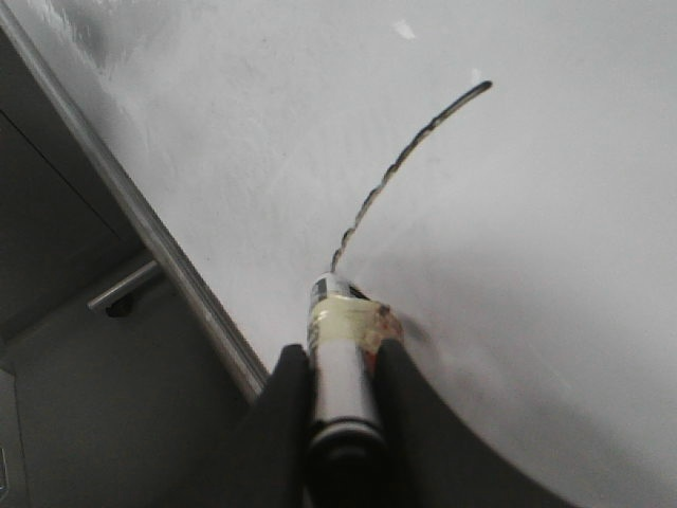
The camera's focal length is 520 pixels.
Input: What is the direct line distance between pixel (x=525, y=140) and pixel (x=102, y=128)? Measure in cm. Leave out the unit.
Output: 29.3
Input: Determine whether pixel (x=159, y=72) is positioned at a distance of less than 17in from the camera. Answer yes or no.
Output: Yes
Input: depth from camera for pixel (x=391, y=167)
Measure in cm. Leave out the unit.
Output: 19.7
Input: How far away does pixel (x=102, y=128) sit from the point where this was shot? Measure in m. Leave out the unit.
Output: 0.352
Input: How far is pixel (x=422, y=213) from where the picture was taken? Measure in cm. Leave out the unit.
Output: 19.1
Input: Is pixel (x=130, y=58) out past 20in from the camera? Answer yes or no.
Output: No
